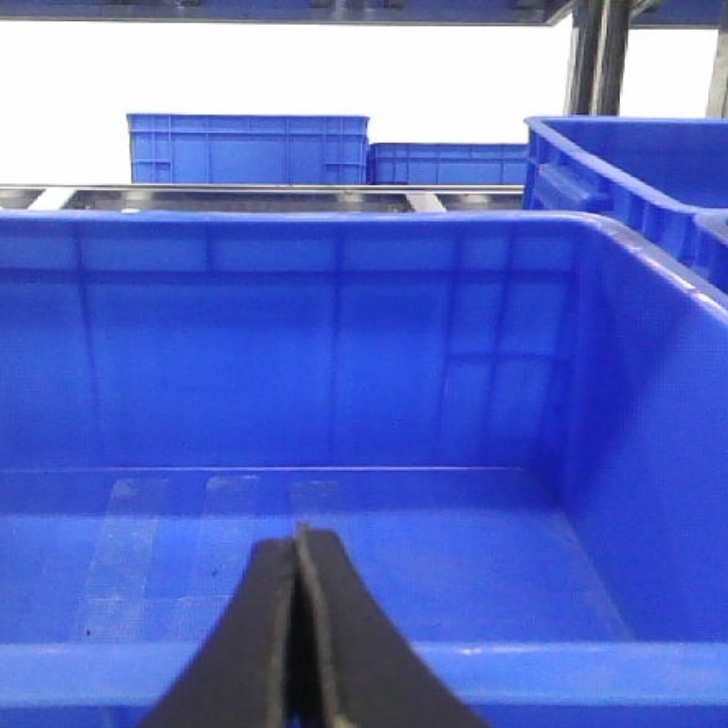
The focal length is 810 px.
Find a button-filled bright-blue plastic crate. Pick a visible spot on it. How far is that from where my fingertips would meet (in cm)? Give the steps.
Where the fingertips would meet: at (302, 596), depth ≈ 11.7 cm
Button-filled bright-blue plastic crate: at (176, 148), depth ≈ 141.2 cm
Forward = object depth - fingertip depth = 141.2 - 11.7 = 129.5 cm
Right of the fingertips ≈ -18.8 cm
Down from the fingertips ≈ -42.7 cm
Straight-line distance = √(forward² + right² + down²) = √(129.5² + (-18.8)² + (-42.7)²) = 137.6 cm
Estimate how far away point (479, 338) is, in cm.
45.7
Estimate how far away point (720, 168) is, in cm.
72.2
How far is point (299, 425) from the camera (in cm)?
47.8
